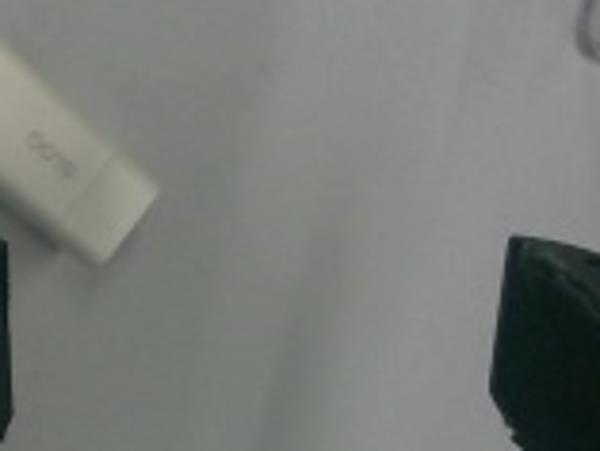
**Question:** Which is the more faraway one, the point at (x=1, y=150) or the point at (x=273, y=1)?
**Answer:** point at (x=273, y=1)

**Question:** Pick the nearer of the point at (x=28, y=376) and the point at (x=280, y=235).
**Answer:** point at (x=28, y=376)

**Question:** As seen in the photo, which lies farther from the camera: the point at (x=426, y=200) or the point at (x=131, y=330)?
**Answer:** point at (x=426, y=200)

**Question:** I want to know how far the point at (x=261, y=399) is from the camera. Measure in inches. Number only.
**Answer:** 8

**Question:** how far away is the point at (x=426, y=200) from the point at (x=1, y=150)
Measure in inches. Number only.
**Answer:** 4

